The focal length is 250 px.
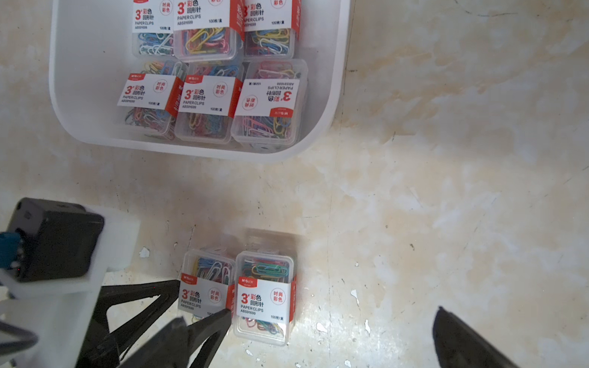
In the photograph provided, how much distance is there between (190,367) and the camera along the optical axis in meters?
0.193

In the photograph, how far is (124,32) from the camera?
0.917 feet

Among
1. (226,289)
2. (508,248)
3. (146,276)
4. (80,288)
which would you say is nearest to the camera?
(80,288)

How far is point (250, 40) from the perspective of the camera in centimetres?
22.6

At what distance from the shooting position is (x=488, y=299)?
0.186 meters

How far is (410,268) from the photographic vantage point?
204 millimetres

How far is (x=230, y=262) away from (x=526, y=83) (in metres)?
0.277

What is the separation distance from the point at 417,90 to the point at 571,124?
0.111 meters

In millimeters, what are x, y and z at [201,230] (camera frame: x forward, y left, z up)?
(266, 94, -44)

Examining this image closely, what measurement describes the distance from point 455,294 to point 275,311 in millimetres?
148

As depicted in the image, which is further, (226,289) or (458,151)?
(226,289)

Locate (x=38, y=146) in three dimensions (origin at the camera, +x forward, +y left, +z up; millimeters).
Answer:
(334, 310, 42)

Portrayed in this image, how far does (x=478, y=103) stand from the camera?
7.44 inches

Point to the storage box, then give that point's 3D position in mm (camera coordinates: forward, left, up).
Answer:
(336, 67), at (158, -27, 68)

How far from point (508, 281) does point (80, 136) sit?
360 mm

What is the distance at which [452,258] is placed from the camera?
19.4 cm

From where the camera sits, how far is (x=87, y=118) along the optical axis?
0.242 meters
